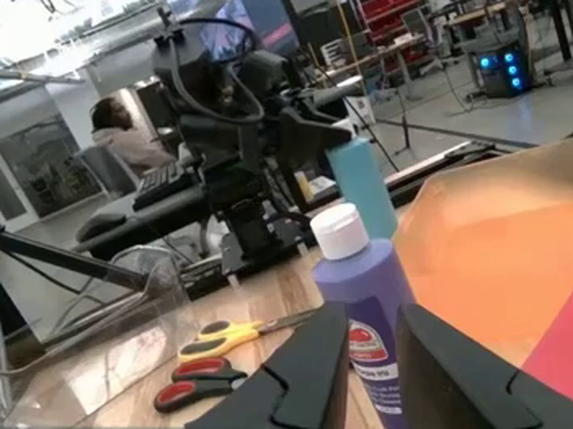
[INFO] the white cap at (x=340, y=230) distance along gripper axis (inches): 6.8
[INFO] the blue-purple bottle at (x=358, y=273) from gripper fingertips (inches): 6.7
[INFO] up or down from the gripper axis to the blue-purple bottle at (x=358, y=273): down
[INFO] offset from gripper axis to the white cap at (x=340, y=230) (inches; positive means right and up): -0.1, -1.7
